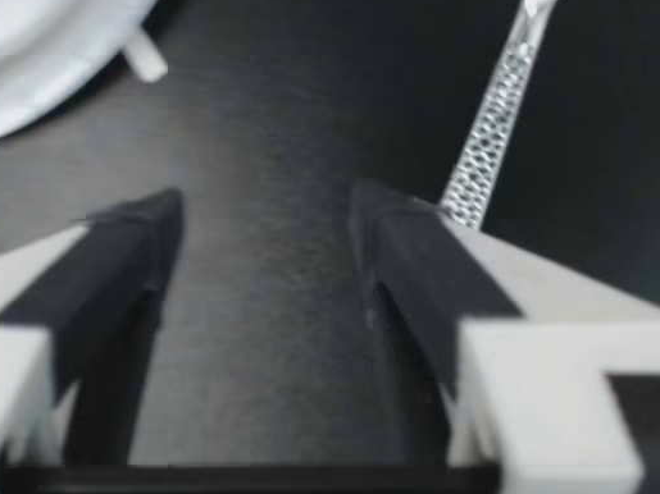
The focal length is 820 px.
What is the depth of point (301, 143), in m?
0.26
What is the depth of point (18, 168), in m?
0.29
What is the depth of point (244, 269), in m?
0.27
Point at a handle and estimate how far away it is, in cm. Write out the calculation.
Position in the image: (468, 195)
Edge pixels: (481, 105), (516, 118)
Size in pixels = √((516 - 481)² + (118 - 105)²) = 37 px
Actual size ≈ 1.1 cm
Distance = focal length × actual size / size in pixels = 820 × 1.1 / 37 = 24.4 cm
